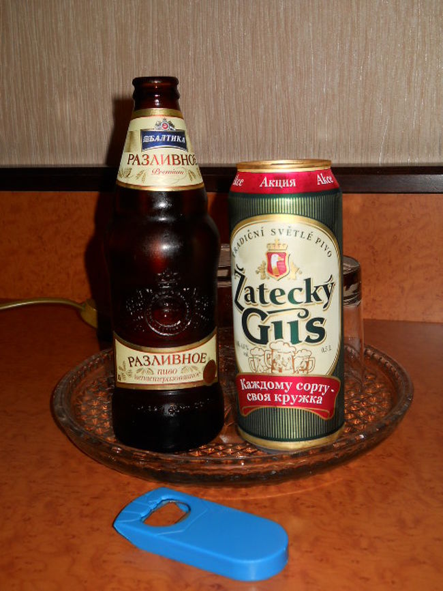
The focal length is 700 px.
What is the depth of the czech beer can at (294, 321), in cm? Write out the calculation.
Endpoints: (284, 161), (288, 449)
Actual size: about 17.4 cm
Apparent size = sqrt((288 - 284)^2 + (449 - 161)^2) = 288 px
Distance = focal length * actual size / apparent size = 700 * 17.4 / 288 = 42.3 cm
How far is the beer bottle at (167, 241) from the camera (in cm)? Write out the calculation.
Endpoints: (157, 76), (169, 451)
Actual size: about 22.6 cm
Apparent size = sqrt((169 - 157)^2 + (451 - 76)^2) = 375 px
Distance = focal length * actual size / apparent size = 700 * 22.6 / 375 = 42.2 cm
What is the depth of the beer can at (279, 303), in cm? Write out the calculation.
Endpoints: (285, 161), (288, 450)
Actual size: about 17.5 cm
Apparent size = sqrt((288 - 285)^2 + (450 - 161)^2) = 289 px
Distance = focal length * actual size / apparent size = 700 * 17.5 / 289 = 42.4 cm
